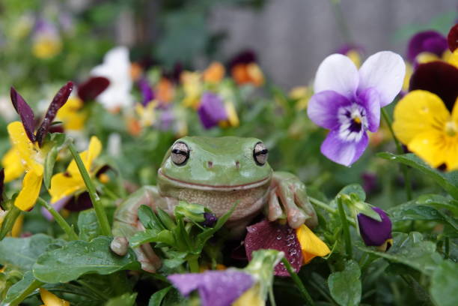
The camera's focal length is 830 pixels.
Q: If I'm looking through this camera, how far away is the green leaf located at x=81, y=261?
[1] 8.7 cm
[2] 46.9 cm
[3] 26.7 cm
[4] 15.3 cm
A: 3
